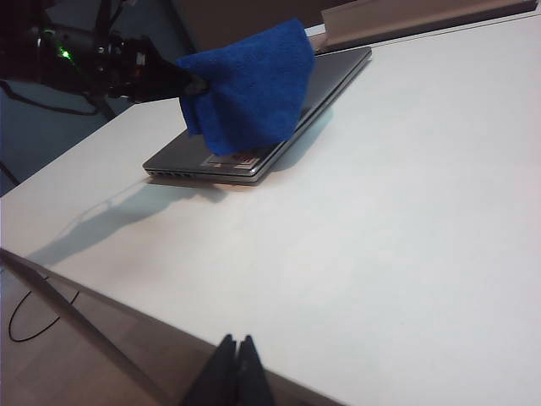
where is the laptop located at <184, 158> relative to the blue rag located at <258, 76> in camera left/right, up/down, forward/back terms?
Left: 10.7 centimetres, down: 7.1 centimetres and forward: 12.7 centimetres.

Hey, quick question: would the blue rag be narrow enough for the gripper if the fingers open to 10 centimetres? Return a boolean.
False

